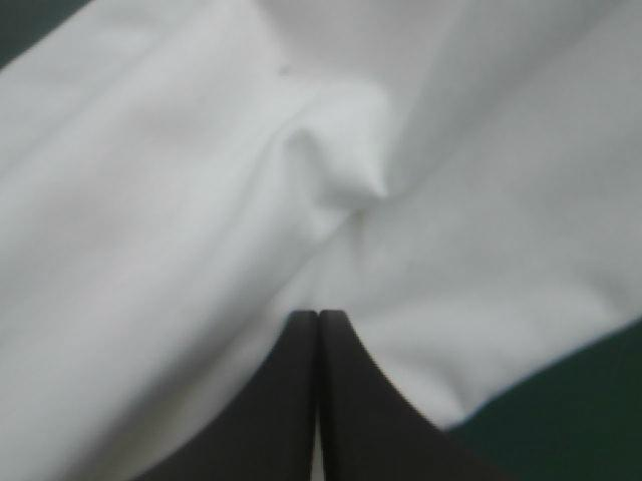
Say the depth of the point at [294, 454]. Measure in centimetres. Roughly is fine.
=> 6
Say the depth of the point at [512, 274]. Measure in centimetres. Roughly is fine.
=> 14
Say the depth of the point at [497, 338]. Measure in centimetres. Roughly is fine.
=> 13
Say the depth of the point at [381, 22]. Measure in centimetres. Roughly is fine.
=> 13
